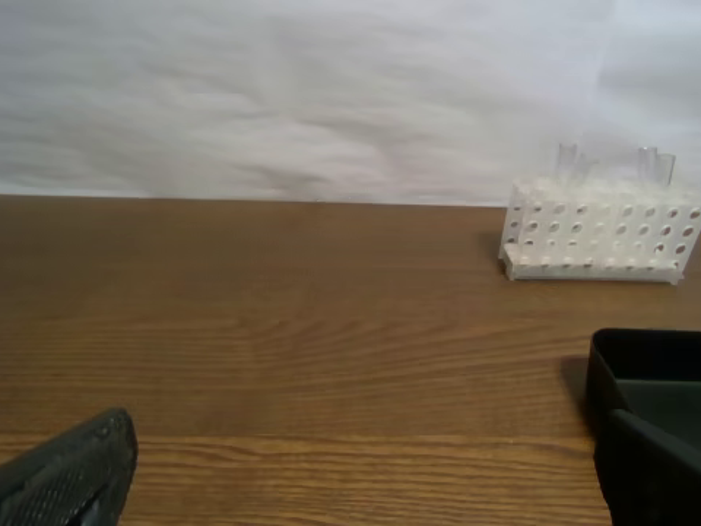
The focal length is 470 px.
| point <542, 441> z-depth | 12.0 in |
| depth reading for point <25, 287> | 17.8 in |
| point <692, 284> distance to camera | 18.8 in |
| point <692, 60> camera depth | 21.4 in |
